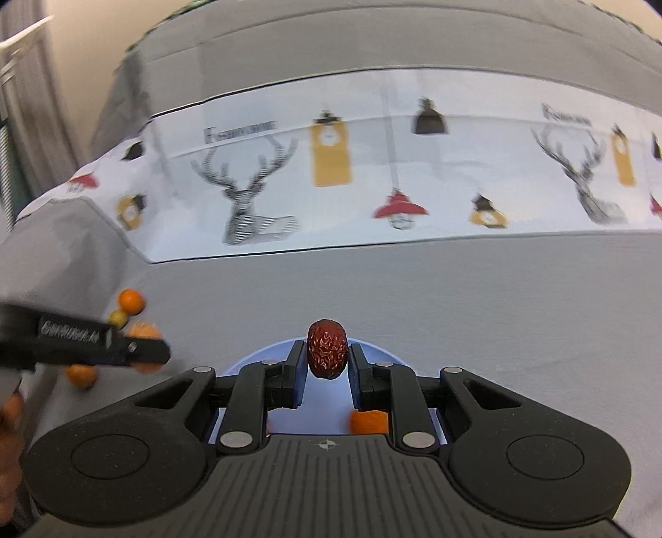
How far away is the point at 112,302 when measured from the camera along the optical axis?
15.19 inches

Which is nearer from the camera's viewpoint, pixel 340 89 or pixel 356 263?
pixel 356 263

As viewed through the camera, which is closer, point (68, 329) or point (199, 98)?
point (68, 329)

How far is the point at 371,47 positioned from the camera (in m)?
0.413

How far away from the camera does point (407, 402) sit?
0.240 feet

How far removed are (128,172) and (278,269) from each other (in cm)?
35.1

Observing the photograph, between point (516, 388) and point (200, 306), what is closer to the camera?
point (516, 388)

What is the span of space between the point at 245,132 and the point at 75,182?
32.6 centimetres

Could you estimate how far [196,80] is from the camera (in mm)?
449

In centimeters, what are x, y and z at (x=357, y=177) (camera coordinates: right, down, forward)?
(4.6, -15.8, 47.5)

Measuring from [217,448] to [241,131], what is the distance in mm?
539

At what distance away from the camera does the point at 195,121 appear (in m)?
0.479

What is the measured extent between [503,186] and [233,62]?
1.692ft

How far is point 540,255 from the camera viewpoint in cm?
34.8

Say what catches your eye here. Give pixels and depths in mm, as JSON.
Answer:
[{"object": "small orange fruit", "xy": [368, 421], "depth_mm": 206}, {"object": "wrinkled red date", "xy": [327, 347], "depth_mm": 132}, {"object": "blue plate", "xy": [323, 414], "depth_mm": 240}]

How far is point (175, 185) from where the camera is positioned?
1.727 feet

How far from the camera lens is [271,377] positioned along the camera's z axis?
9.7 cm

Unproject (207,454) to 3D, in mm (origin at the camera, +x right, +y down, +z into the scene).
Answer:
(-25, 36, 52)
